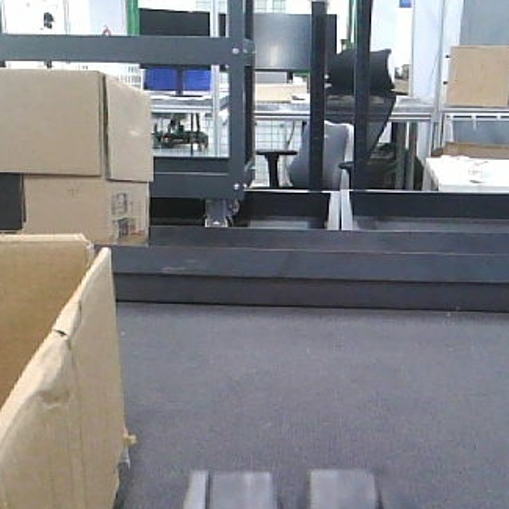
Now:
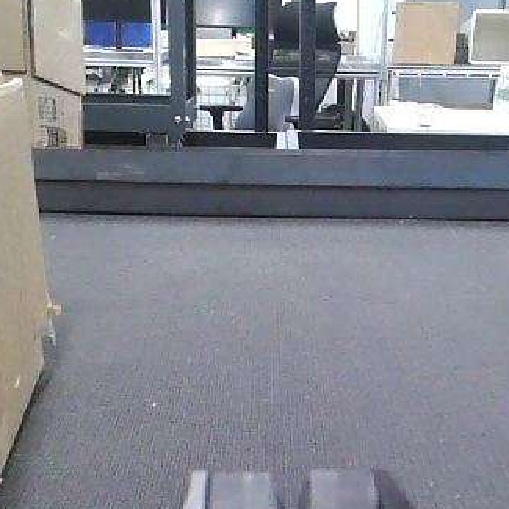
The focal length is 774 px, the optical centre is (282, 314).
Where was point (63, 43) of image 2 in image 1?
[134, 140]
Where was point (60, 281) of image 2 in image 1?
[130, 385]
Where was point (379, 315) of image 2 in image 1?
[425, 431]
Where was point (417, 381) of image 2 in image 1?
out of view
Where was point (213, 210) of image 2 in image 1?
[270, 301]
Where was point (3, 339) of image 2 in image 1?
[92, 495]
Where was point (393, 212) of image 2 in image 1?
[441, 304]
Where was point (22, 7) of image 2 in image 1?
[99, 118]
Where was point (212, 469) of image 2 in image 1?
out of view
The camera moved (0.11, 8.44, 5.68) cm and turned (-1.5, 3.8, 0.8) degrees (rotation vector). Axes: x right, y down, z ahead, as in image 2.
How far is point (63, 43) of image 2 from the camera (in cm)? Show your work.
Match in image 1: (134, 140)
Lens distortion: small
Corrected for the turn = (134, 140) rotated by (1.5, -3.8, -0.8) degrees = (76, 118)
Shift in y = 118 - 43 = 75 px
Pixels from centre = 118 - 314 = -196 px
Depth = (focal length * move down - pixels from centre * move ahead) / shift = (774 * 8.44 - (-196) * 5.68) / 75 = (6532.56 - (-1113.28)) / 75 = 7645.84 / 75 = 101.9 cm
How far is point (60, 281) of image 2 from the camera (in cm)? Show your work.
Match in image 1: (130, 385)
Lens distortion: small
Corrected for the turn = (130, 385) rotated by (1.5, -3.8, -0.8) degrees = (77, 368)
Shift in y = 368 - 281 = 87 px
Pixels from centre = 368 - 314 = 54 px
Depth = (focal length * move down - pixels from centre * move ahead) / shift = (774 * 8.44 - 54 * 5.68) / 87 = (6532.56 - 306.72) / 87 = 6225.84 / 87 = 71.6 cm
